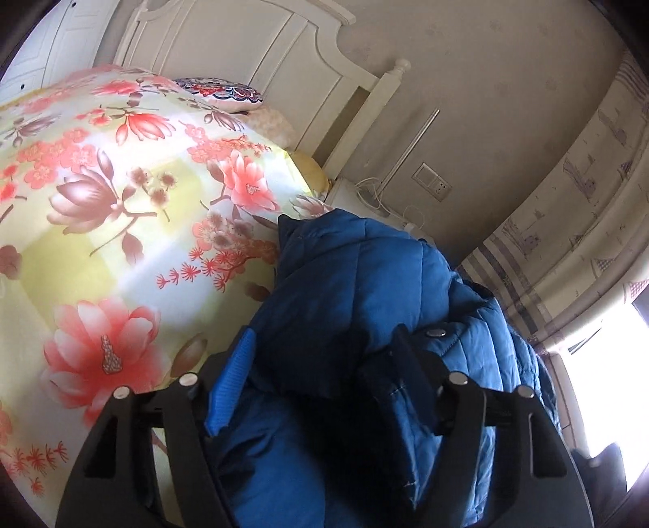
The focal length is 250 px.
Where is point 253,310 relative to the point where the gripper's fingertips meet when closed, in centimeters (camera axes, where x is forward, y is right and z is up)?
(3.4, -4.8, 0.5)

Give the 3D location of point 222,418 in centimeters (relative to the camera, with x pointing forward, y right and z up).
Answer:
(6.7, -3.4, -5.0)

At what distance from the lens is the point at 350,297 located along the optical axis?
0.125 m

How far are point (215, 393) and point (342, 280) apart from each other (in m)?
0.084

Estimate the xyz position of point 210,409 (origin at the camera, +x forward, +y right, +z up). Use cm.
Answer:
(6.3, -3.5, -4.4)

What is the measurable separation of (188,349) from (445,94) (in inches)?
42.18

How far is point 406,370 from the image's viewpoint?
9.1 cm

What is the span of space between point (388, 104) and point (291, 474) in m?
1.023

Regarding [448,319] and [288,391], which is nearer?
[288,391]

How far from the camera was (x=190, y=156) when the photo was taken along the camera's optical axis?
188 millimetres

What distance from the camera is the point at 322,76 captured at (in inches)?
28.75

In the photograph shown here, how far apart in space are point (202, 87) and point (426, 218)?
0.983 meters

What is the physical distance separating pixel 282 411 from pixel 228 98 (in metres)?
0.756

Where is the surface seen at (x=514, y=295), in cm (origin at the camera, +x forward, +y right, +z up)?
(66.8, 64.4, -9.5)

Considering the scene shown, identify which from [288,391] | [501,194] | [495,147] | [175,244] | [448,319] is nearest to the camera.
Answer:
[288,391]

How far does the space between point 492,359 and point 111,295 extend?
8.62 inches

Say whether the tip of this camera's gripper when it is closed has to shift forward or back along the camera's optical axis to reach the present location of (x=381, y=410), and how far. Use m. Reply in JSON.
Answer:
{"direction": "back", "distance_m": 0.036}

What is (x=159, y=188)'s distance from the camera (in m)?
0.151

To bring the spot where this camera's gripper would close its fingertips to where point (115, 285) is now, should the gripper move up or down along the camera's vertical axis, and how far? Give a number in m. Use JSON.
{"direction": "up", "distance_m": 0.024}

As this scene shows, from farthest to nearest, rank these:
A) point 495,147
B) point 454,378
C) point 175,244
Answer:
point 495,147
point 175,244
point 454,378

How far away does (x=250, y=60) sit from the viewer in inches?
27.71

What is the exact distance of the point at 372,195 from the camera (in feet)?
3.147

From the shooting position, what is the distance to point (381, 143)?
87.0 cm

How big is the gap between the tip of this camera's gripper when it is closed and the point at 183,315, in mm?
85

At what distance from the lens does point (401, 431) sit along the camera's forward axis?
86 mm

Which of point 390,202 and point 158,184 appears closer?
point 158,184

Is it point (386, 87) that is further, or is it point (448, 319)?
point (386, 87)
